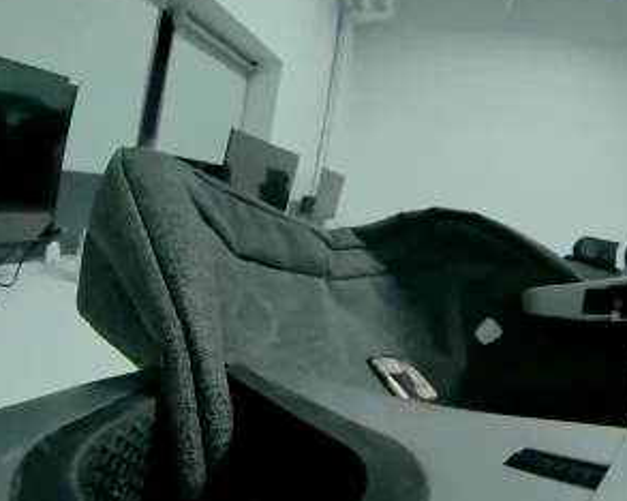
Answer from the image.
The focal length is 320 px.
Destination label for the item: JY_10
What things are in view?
Grey fabric item, monitors, small packet, window, walls
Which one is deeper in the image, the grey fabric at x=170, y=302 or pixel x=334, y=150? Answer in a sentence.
Pixel x=334, y=150 is the farther one.
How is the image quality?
The image is soft and slightly blurry, with a greenish tint.
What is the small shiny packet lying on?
It is lying on the dark grey fabric.
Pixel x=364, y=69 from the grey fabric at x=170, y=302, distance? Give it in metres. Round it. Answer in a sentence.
They're about 3.1 m apart.
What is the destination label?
The destination label is JY_10.
